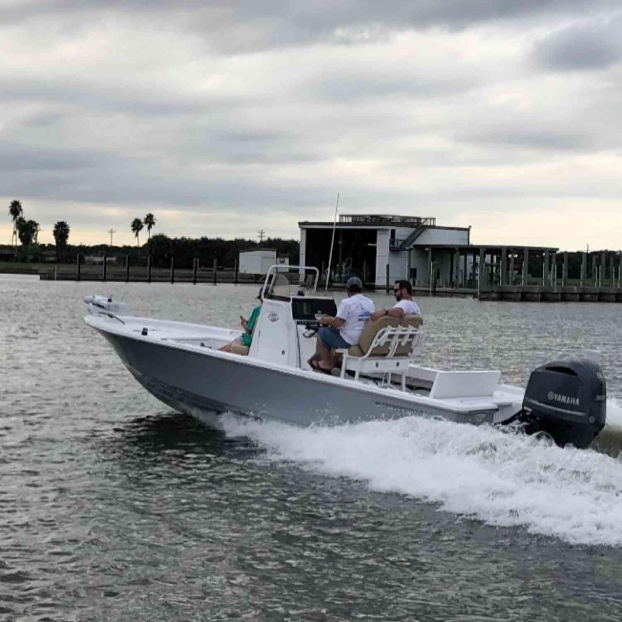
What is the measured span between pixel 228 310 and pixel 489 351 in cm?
2717

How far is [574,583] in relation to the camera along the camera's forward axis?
7699 mm

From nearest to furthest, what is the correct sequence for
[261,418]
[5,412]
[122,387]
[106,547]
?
[106,547], [261,418], [5,412], [122,387]

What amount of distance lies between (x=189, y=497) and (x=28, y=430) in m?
4.69

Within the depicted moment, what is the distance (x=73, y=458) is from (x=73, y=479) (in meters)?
1.12

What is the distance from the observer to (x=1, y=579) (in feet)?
25.1

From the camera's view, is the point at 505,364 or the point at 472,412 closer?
the point at 472,412

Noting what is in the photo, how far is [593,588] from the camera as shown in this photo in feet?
25.0

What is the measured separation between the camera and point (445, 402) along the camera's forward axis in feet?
33.7

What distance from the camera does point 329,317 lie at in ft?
38.5

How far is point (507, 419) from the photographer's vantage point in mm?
10539

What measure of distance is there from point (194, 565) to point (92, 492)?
2647mm

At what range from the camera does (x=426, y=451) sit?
10023mm

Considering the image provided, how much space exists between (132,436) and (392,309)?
14.8ft

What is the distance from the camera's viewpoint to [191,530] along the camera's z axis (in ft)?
29.6

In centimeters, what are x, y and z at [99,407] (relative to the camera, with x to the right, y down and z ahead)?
(-364, 166, 1631)

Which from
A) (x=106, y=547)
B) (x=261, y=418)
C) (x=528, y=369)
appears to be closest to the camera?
(x=106, y=547)

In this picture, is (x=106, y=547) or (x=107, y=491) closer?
(x=106, y=547)

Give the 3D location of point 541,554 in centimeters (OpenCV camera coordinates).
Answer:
(202, 213, 831)

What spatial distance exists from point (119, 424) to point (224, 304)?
165ft

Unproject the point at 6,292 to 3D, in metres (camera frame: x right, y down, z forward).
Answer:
(-25.05, -1.48, 78.06)

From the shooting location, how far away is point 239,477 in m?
11.0

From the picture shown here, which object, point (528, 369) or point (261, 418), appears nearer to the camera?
point (261, 418)
